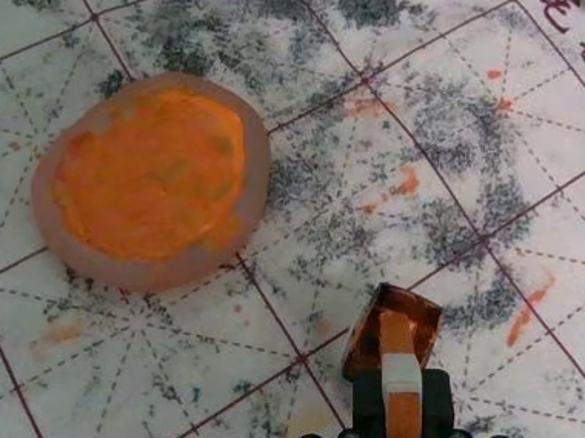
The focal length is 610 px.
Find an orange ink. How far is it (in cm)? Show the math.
Location: (148, 186)
Endpoints: (57, 205), (243, 151)
Apparent span = sqrt((243 - 57)^2 + (205 - 151)^2) = 194 px
True span: about 8.0 cm
Depth = focal length * true span / apparent span = 610 * 8.0 / 194 = 25.2 cm
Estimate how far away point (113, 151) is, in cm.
26.5
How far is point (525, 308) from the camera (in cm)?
27.3
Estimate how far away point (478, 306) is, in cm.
27.1
